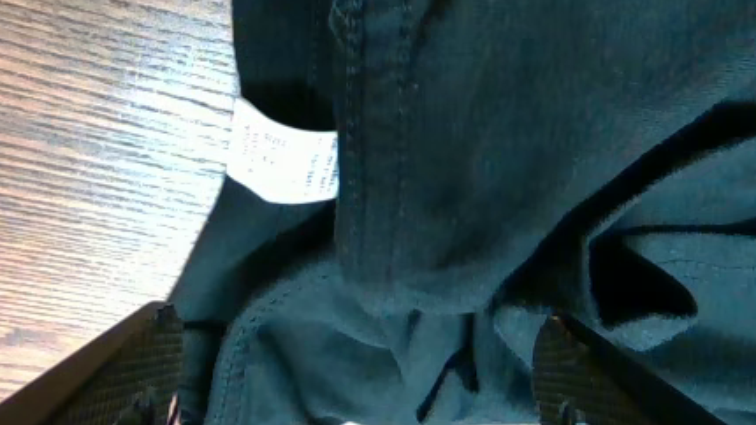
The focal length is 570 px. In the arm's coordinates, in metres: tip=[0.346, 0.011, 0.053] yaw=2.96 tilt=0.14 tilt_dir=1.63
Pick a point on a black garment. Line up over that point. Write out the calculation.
Black garment: pixel (589, 27)
Going straight down, the gripper lands at: (354, 224)
Gap right in the image ≈ 0.046 m
Gap up in the image ≈ 0.037 m
Image right, in the arm's axes = (cos(yaw), sin(yaw)) = (cos(2.96), sin(2.96)) = (-0.984, 0.181)
Image up, in the arm's axes = (-sin(yaw), cos(yaw)) = (-0.181, -0.984)
Move = gap right × image right + gap up × image up = 0.046 × (-0.984, 0.181) + 0.037 × (-0.181, -0.984) = (-0.052, -0.028) m
Goal = tip + move = (0.346, 0.011) + (-0.052, -0.028) = (0.294, -0.017) m
Distance to move = √((-0.052)² + (-0.028)²) = 0.059 m
Lined up already (within 0.02 m)? 0.059 ≥ 0.02, so no
